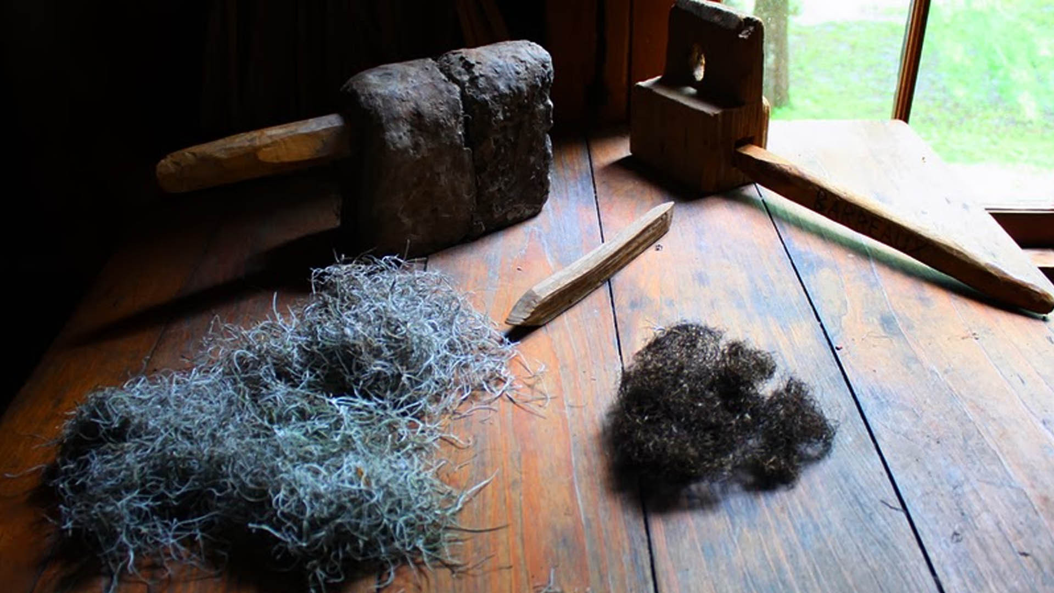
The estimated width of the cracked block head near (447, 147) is 6.4 in.
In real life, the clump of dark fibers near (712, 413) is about 5.8 in long.
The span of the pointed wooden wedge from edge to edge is 1.0 in.
